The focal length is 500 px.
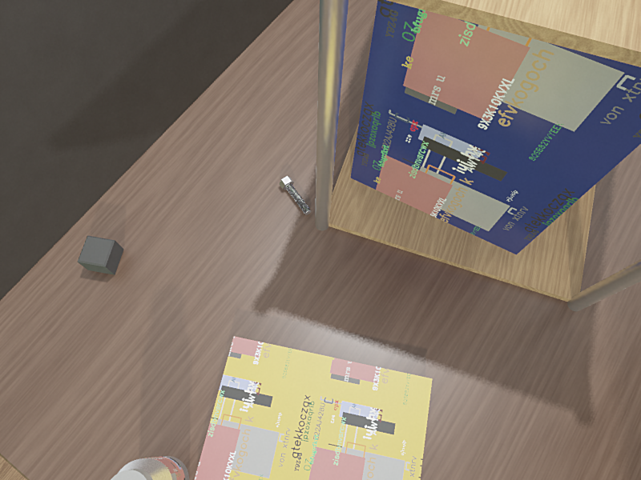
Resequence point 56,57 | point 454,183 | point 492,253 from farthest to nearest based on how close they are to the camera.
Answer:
point 56,57 > point 492,253 > point 454,183

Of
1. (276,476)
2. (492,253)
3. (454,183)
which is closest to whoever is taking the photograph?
(276,476)

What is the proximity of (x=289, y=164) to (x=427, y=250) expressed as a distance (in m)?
0.17

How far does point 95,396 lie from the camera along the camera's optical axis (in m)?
0.44

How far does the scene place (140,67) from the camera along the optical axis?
92.1 centimetres

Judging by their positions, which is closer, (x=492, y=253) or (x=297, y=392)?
(x=297, y=392)

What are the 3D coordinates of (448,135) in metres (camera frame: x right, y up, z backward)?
(0.100, 0.081, -0.386)

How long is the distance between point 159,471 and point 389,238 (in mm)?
286

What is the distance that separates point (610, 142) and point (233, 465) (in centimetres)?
36.7

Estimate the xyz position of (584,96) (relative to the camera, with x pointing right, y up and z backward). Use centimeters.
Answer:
(15.8, 8.6, -29.6)

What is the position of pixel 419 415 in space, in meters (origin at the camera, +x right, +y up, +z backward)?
(0.085, -0.150, -0.424)

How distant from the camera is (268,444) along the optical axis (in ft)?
1.35

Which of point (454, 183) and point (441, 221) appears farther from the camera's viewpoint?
point (441, 221)

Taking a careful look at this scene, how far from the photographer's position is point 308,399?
427 mm

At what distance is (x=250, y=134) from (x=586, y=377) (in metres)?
0.41

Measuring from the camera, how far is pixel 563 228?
502 millimetres

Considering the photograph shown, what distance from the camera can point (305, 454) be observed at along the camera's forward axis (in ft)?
1.35

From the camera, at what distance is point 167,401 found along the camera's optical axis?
17.35 inches

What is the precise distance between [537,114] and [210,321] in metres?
0.33

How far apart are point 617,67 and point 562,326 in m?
0.28

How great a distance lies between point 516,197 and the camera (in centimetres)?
41.1

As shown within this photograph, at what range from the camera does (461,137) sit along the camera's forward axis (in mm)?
380
